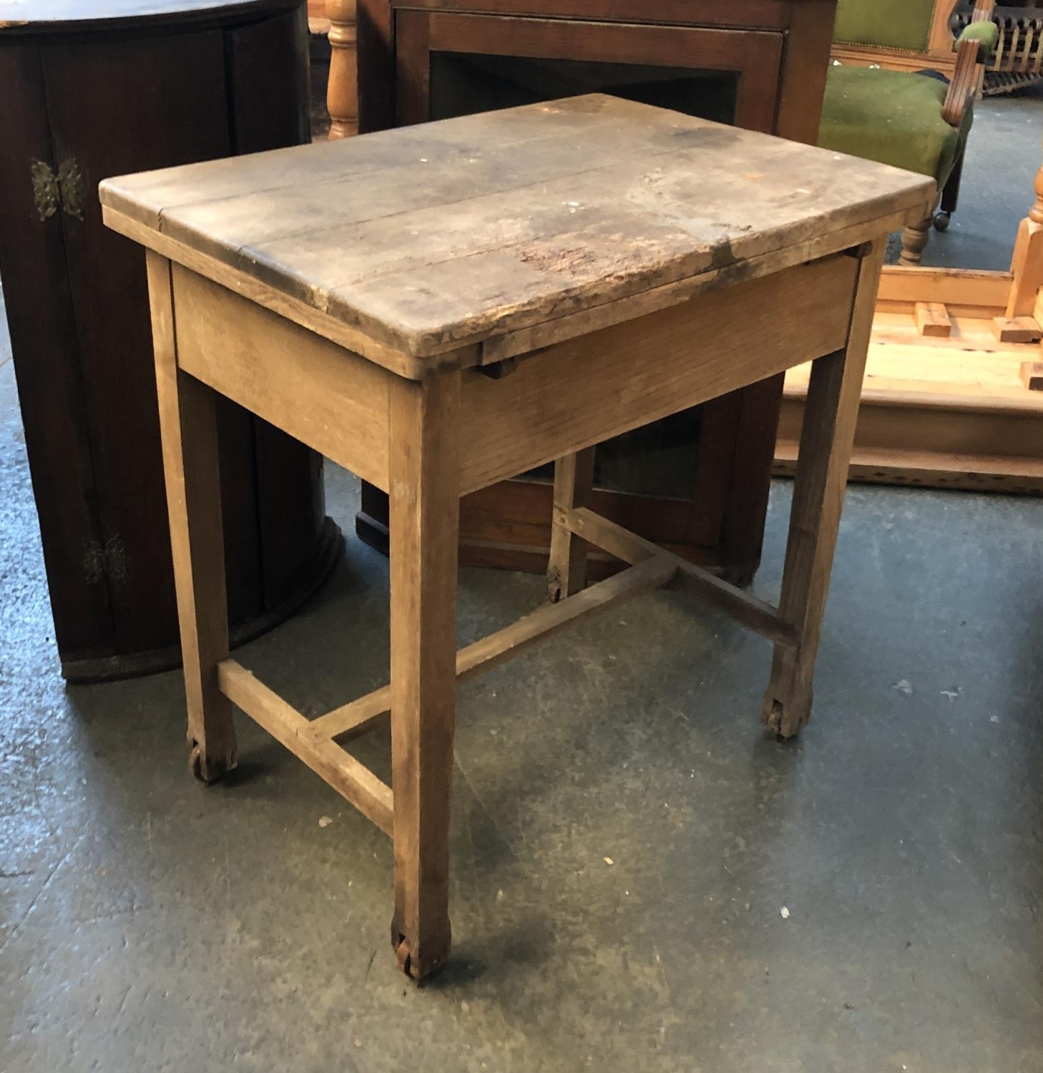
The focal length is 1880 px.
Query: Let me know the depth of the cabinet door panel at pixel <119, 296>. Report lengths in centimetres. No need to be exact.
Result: 266
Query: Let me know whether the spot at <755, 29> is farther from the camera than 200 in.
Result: Nope
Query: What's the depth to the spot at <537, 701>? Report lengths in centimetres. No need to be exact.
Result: 294
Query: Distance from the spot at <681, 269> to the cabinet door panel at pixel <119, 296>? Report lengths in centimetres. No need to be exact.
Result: 93
